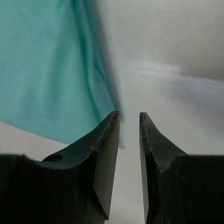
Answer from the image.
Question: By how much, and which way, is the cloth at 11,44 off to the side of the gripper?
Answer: left 131 mm

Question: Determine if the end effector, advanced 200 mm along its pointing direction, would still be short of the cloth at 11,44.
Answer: no

